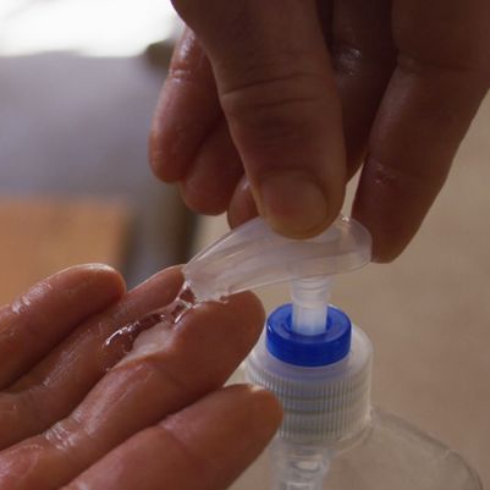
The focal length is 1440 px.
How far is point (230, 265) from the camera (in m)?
0.342
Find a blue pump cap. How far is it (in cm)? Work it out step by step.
Pixel: (308, 345)
Edges: (264, 337), (351, 341)
Size in the image = √((351 − 264)² + (341 − 337)²) = 87 px
Actual size ≈ 2.0 cm
Depth = focal length × actual size ÷ size in the image = 1440 × 2.0 ÷ 87 = 33.1 cm
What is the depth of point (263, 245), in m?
0.341
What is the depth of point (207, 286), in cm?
34.7
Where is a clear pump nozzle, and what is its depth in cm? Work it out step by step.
Pixel: (280, 265)
Edges: (182, 270), (369, 262)
Size in the image = √((369 − 182)² + (270 − 262)²) = 187 px
Actual size ≈ 4.4 cm
Depth = focal length × actual size ÷ size in the image = 1440 × 4.4 ÷ 187 = 33.9 cm
